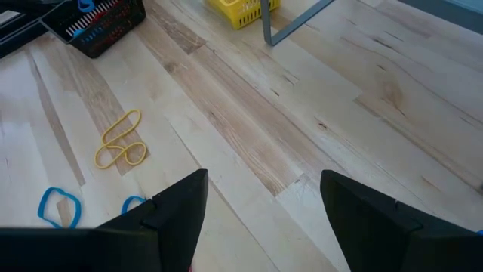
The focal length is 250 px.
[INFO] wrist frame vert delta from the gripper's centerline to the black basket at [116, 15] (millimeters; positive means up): 103
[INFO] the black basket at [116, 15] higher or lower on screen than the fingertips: higher
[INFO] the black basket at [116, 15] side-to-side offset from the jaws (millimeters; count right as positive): -223
